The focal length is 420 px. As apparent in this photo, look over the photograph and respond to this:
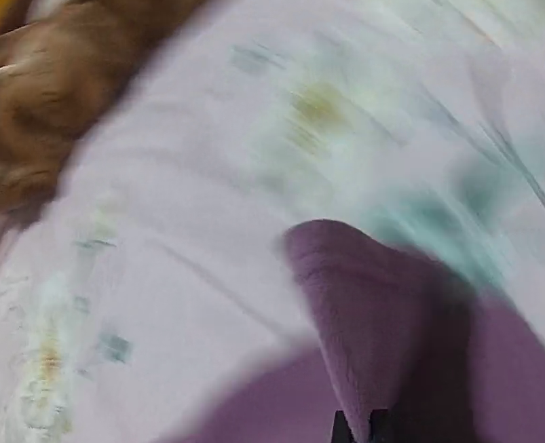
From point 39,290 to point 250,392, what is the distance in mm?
405

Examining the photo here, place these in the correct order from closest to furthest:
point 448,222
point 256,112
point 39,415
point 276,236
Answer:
point 448,222
point 276,236
point 256,112
point 39,415

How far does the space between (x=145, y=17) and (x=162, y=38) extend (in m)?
0.04

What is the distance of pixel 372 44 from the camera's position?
271 mm

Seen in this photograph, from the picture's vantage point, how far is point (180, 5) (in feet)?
1.58

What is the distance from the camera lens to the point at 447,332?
0.16 meters

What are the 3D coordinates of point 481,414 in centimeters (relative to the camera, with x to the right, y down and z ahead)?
(8.3, 7.6, 13.8)

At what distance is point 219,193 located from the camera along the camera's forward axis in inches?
12.07

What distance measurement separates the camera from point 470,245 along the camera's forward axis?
0.17 m

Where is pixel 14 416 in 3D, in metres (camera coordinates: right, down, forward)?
(-0.383, 0.239, 0.460)

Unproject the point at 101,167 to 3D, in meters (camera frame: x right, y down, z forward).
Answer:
(-0.204, -0.070, 0.465)

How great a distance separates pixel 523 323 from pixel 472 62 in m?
0.16

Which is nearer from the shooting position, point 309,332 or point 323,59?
point 309,332

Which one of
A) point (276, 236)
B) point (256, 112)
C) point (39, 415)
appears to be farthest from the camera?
point (39, 415)

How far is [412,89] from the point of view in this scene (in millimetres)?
235

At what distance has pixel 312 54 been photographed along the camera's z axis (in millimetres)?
306

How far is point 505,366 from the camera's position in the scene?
142mm

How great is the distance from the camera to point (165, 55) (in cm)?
48.7

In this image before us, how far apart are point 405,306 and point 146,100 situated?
40.4 centimetres

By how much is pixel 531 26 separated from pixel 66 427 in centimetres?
51.2

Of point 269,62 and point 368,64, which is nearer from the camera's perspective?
point 368,64

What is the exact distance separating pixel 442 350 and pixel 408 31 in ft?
0.69

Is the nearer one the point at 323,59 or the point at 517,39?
the point at 517,39
